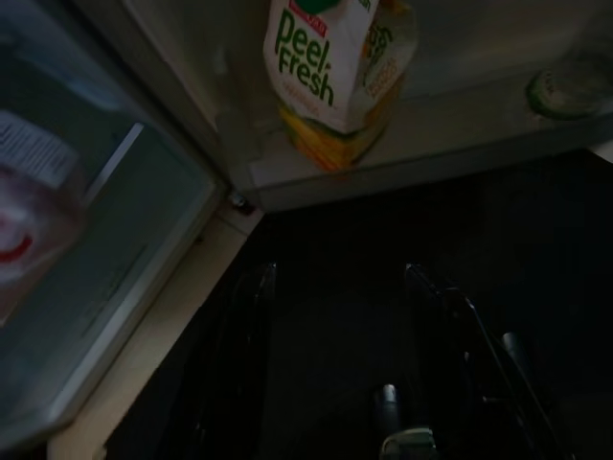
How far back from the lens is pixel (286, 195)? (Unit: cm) 36.5
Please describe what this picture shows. The picture shows a dimly lit view of what appears to be an open refrigerator, with a Peel Fresh carton on a door shelf, a packaged item on the left and dark gripper parts in the foreground.
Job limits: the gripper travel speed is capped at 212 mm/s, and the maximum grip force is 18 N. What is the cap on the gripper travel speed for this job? 212 mm/s
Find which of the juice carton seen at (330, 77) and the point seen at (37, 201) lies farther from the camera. point seen at (37, 201)
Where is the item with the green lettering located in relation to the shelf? It is on the pale shelf.
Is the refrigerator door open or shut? The refrigerator door appears to be open.
